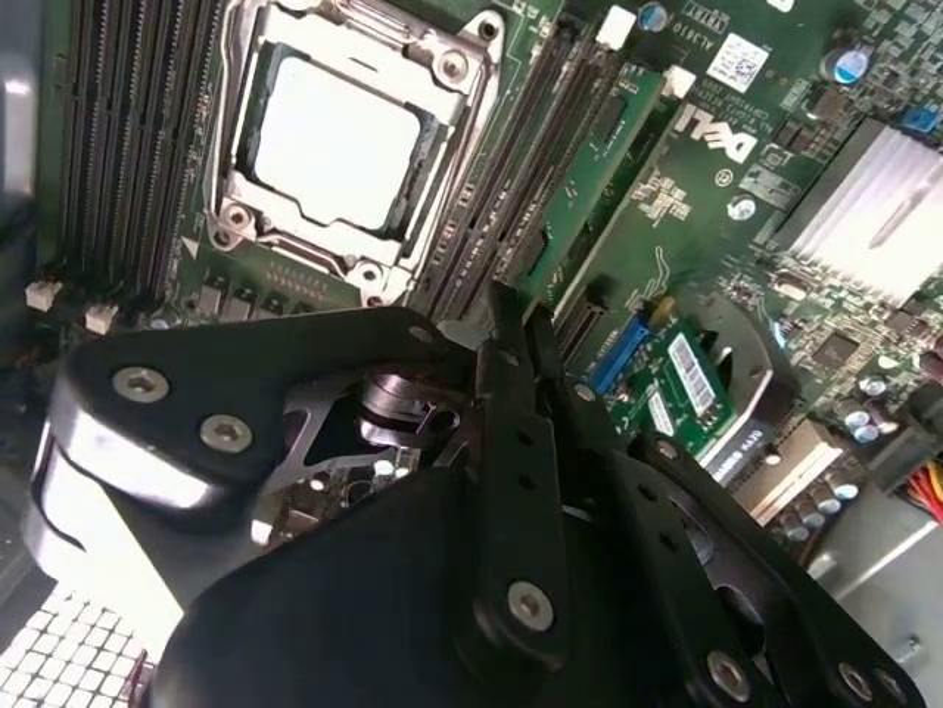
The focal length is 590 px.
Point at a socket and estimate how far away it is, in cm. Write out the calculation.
Location: (332, 140)
Edges: (213, 138), (467, 161)
Span in pixels = sqrt((467 - 213)**2 + (161 - 138)**2) = 255 px
Actual span ~ 7.8 cm
Distance from the camera = focal length * actual span / span in pixels = 590 * 7.8 / 255 = 18.0 cm
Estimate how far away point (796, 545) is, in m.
0.247
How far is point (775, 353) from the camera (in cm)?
14.3
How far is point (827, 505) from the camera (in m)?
0.231
